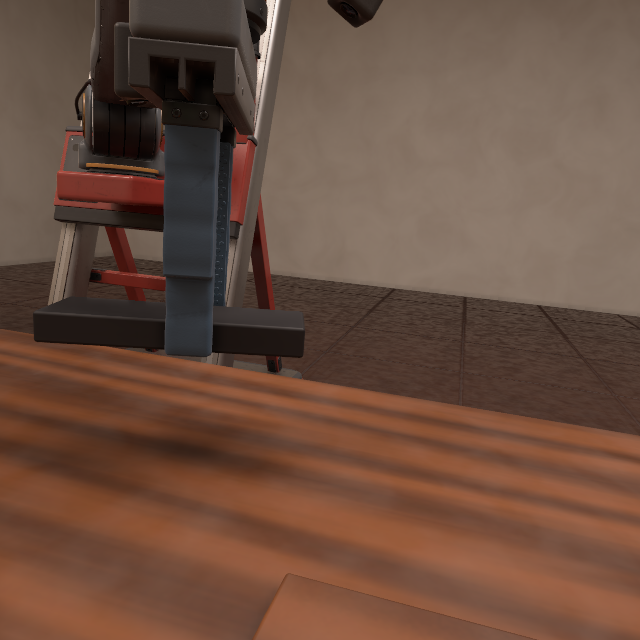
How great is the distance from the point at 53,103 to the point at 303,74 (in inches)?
84.42

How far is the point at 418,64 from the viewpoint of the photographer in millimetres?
4257

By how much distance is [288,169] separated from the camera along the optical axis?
4710mm

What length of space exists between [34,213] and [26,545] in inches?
188.93

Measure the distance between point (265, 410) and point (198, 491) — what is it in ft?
0.410

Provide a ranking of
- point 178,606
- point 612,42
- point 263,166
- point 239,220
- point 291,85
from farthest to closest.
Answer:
point 291,85 → point 612,42 → point 263,166 → point 239,220 → point 178,606

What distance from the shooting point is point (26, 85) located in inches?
161.42

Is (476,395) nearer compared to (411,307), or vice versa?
(476,395)

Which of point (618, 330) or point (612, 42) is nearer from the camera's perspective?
point (618, 330)

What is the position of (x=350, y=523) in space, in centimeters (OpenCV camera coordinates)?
(1.6, 10.5, 26.6)

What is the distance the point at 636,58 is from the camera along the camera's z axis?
12.616 feet

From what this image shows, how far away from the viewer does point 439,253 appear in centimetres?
448.0

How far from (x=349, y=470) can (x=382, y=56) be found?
464.2 cm

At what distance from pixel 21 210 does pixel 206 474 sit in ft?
15.333

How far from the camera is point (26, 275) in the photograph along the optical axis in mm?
3760

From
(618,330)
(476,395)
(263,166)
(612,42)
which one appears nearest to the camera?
(263,166)

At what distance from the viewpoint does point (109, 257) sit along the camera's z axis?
17.148 ft

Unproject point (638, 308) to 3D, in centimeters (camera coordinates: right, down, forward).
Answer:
(255.2, -9.2, 413.8)

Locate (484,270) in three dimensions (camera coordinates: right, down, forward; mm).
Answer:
(1403, -422, 4404)

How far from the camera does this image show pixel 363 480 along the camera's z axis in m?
0.310

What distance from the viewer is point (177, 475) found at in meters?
0.298

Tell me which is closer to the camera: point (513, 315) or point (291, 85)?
point (513, 315)

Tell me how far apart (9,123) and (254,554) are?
4.736 m
